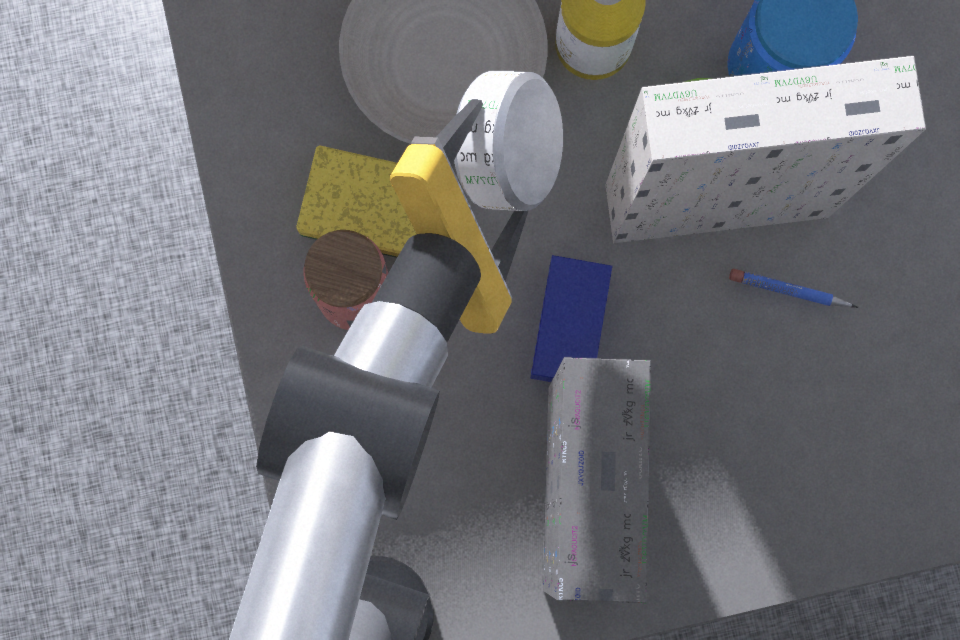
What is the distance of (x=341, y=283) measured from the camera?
119.2 cm

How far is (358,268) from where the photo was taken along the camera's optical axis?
46.99 inches

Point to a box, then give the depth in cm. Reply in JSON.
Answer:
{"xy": [759, 147], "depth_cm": 104.5}

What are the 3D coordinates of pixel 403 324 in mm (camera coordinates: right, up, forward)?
(-42, -2, 868)

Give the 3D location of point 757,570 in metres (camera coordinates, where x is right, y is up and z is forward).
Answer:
(0.226, -0.204, 1.294)

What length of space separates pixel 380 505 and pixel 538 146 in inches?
10.66

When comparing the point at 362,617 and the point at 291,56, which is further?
the point at 291,56

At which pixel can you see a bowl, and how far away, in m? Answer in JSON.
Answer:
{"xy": [432, 56], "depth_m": 1.349}

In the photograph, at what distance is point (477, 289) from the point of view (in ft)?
3.086

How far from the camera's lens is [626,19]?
1.237m

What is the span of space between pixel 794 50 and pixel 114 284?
43.27 inches

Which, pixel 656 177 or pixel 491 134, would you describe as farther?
pixel 656 177

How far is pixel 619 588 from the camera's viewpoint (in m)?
1.071

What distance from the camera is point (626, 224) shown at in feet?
4.113

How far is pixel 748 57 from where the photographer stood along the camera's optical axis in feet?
4.161

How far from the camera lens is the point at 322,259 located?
47.02 inches

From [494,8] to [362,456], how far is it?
62.8 cm

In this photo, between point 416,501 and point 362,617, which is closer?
point 362,617

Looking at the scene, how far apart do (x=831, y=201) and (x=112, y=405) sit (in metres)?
1.083
